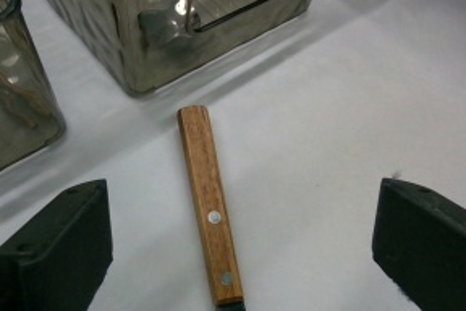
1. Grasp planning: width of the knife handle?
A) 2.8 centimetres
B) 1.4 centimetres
B
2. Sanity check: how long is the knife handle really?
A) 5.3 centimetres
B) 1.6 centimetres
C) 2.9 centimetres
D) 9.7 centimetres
D
